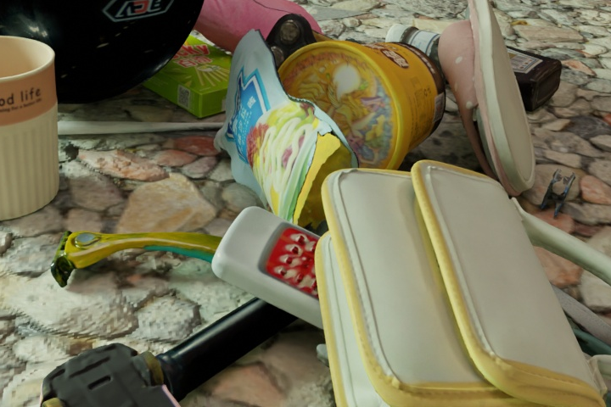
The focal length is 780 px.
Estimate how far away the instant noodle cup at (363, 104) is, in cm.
62.9
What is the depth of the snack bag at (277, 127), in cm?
55.9
